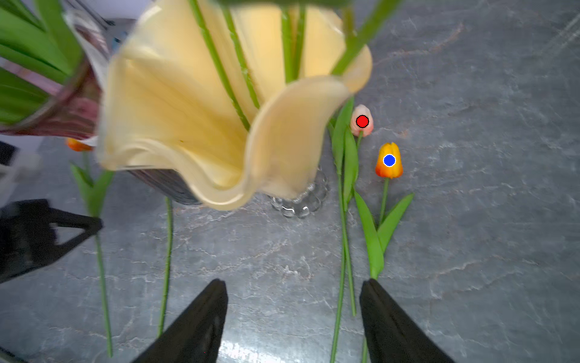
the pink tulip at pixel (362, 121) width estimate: 32 mm.
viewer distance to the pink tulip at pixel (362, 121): 292 mm.
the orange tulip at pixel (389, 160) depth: 264 mm.
